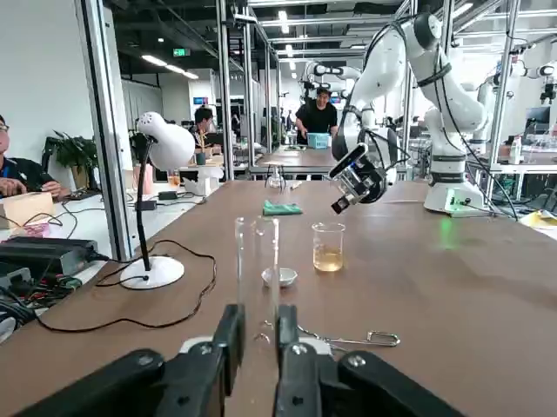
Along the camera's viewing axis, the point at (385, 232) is 41 in out.
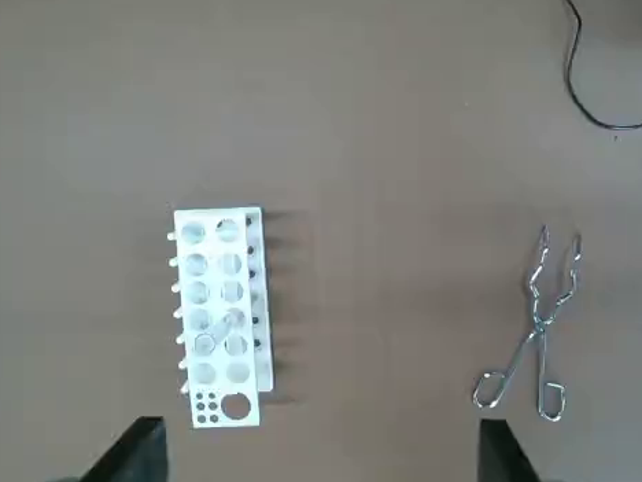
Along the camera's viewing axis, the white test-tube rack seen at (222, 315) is 21 in out.
